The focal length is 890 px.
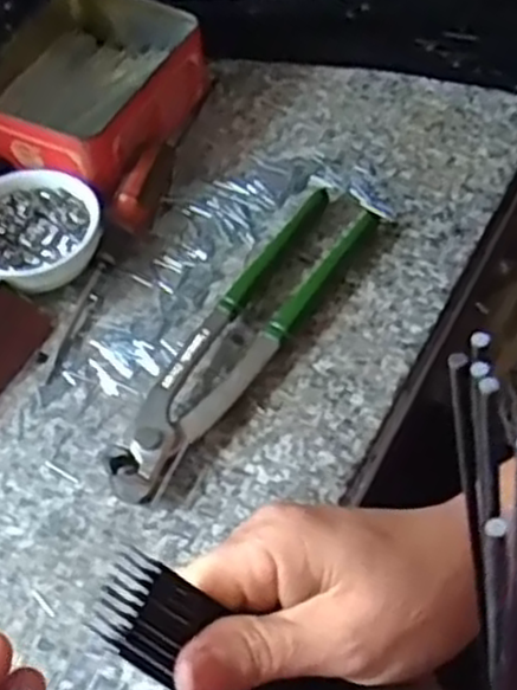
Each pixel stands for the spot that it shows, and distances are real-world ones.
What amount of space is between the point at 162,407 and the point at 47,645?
4.37 inches

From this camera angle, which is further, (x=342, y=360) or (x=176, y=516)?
(x=342, y=360)

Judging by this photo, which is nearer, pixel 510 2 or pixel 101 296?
pixel 101 296

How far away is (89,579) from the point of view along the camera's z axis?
371 millimetres

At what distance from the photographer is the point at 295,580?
0.942ft

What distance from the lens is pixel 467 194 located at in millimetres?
497

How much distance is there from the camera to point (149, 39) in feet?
1.83

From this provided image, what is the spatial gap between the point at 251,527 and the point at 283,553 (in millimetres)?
14

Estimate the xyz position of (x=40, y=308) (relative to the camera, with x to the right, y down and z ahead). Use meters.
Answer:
(-0.112, -0.019, 0.456)

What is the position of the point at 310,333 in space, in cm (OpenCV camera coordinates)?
(2.6, -0.6, 44.3)

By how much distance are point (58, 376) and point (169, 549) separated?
10.7cm

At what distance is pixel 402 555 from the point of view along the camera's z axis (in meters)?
0.29

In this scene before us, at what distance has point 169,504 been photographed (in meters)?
0.39

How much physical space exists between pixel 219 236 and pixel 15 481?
17.1 cm

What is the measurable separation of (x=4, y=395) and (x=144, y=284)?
93 mm

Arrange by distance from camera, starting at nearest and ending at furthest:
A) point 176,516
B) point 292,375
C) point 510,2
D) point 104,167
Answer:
1. point 176,516
2. point 292,375
3. point 104,167
4. point 510,2

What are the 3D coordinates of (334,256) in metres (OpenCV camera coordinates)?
(0.040, -0.047, 0.471)

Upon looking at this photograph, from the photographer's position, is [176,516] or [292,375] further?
[292,375]

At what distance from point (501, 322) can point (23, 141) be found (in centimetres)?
56.0

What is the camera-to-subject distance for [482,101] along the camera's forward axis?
0.55 metres

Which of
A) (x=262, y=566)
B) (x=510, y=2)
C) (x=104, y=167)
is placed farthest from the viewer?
(x=510, y=2)

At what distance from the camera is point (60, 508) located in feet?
1.28

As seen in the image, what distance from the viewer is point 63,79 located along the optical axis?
1.940 feet
